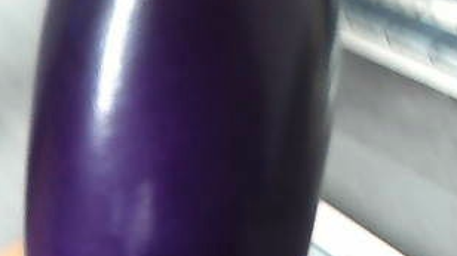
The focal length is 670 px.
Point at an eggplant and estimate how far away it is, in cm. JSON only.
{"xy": [178, 141], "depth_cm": 7.3}
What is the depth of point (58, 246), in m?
0.08
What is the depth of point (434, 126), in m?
0.37
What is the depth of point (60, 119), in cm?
7.9
